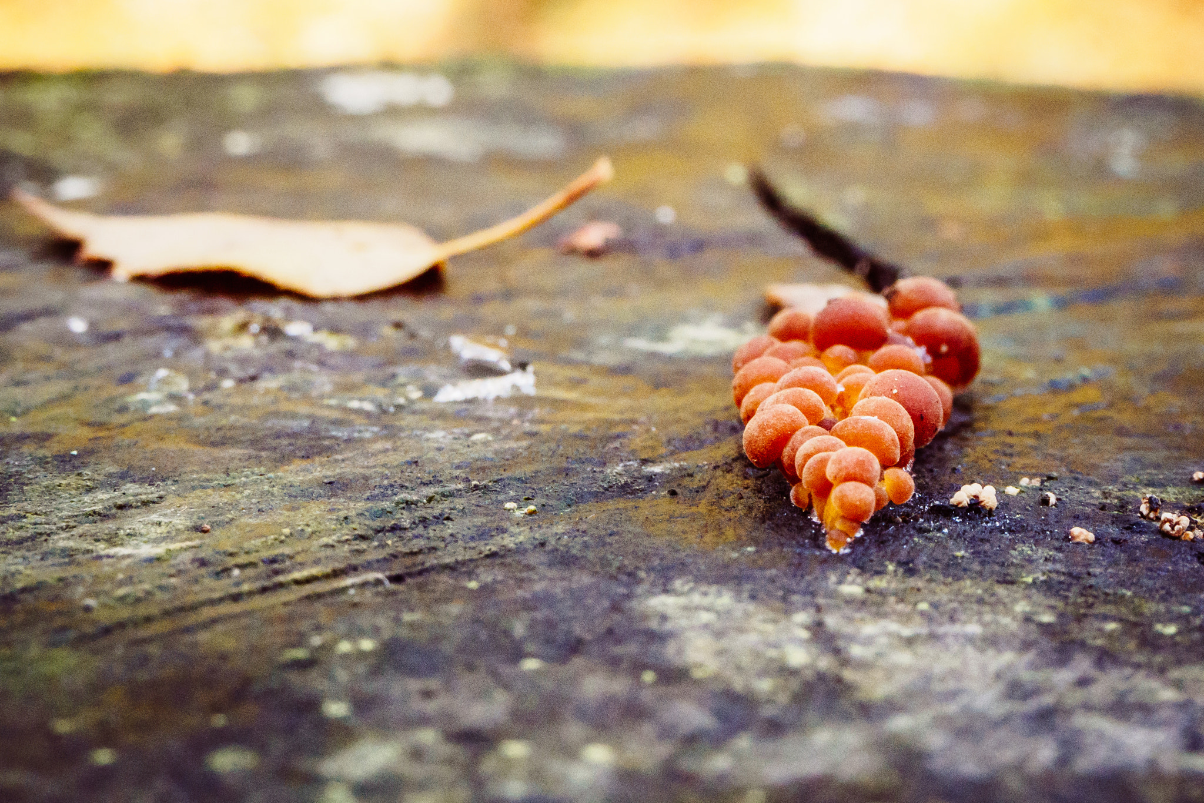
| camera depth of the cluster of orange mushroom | 5.3 cm |
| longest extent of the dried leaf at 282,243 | 3.5 cm |
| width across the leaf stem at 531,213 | 0.1 cm |
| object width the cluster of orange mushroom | 1.1 cm |
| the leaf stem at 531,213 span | 1.1 cm |
